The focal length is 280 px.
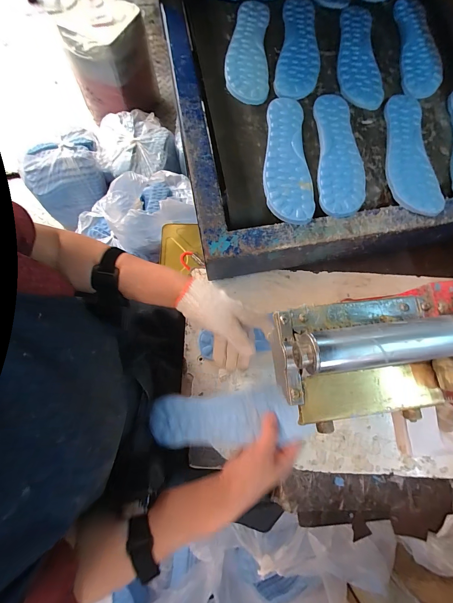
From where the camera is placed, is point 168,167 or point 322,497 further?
point 168,167

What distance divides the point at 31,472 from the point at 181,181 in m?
0.958

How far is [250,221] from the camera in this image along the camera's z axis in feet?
1.464

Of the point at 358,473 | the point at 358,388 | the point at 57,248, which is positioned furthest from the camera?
the point at 358,473

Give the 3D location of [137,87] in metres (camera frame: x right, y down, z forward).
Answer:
(-0.380, -0.907, 1.171)

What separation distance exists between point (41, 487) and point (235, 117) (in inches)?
22.32

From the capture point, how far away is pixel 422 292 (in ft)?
1.068

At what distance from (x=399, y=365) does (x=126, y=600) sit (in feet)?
3.034

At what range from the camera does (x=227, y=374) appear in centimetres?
48.8

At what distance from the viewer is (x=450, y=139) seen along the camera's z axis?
0.496m

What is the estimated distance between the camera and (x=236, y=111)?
491 mm

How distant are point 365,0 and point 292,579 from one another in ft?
4.447

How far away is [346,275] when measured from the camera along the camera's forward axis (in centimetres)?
53.8

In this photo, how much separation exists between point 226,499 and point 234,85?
64.4cm

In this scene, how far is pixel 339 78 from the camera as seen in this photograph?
51.7 cm

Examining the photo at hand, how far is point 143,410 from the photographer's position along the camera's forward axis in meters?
0.408

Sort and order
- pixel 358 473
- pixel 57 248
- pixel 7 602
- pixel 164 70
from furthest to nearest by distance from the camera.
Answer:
1. pixel 164 70
2. pixel 358 473
3. pixel 57 248
4. pixel 7 602

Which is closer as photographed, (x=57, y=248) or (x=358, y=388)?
(x=358, y=388)

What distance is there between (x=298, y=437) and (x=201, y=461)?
196 millimetres

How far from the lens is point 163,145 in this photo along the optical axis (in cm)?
104.3

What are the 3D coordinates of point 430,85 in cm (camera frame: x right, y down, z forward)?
(38.3, -40.6, 51.8)

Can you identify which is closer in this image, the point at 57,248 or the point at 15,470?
the point at 15,470

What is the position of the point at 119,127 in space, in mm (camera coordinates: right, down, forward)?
(-405, -659, 1042)
